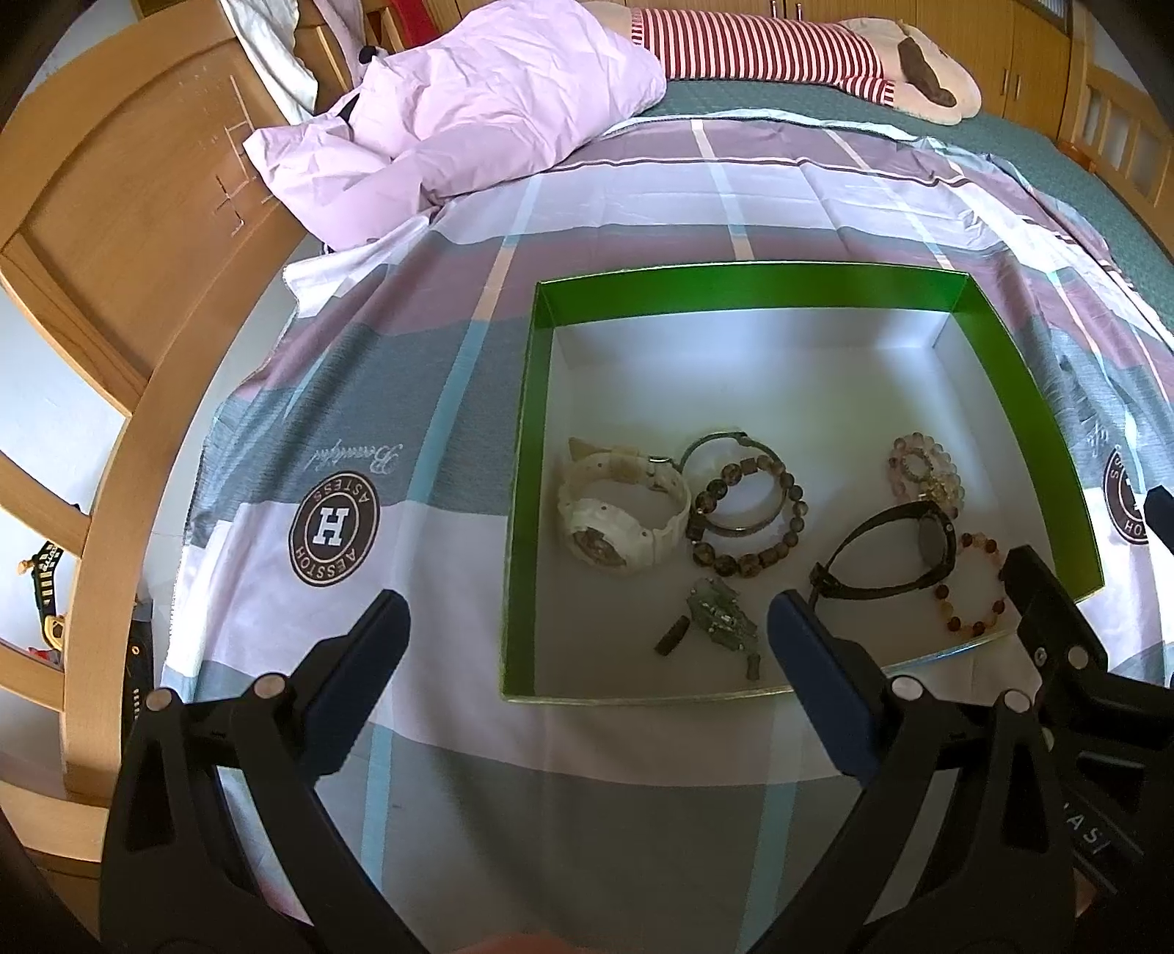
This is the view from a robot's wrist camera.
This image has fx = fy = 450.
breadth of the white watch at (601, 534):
6.0cm
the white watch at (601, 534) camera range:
19.3cm
